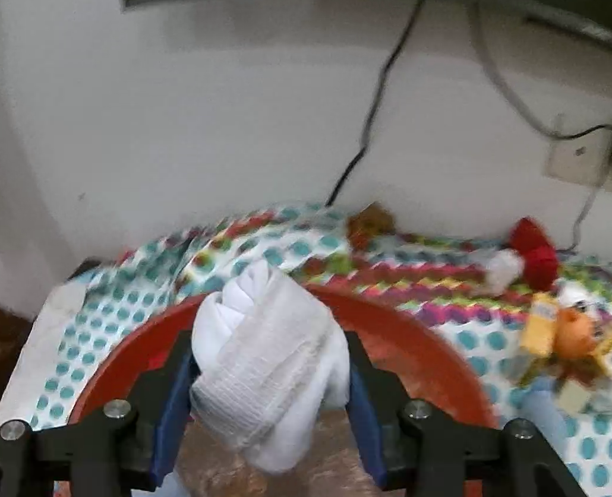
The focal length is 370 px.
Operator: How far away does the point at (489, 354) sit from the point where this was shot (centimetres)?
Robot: approximately 32.9 cm
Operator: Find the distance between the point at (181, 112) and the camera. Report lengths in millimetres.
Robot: approximately 454 mm
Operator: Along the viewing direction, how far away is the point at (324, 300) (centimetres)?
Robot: approximately 35.2 cm
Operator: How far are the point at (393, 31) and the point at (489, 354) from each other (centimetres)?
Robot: approximately 36.0 cm
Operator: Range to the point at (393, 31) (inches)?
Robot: approximately 13.8 in
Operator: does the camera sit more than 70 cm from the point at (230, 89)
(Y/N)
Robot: N
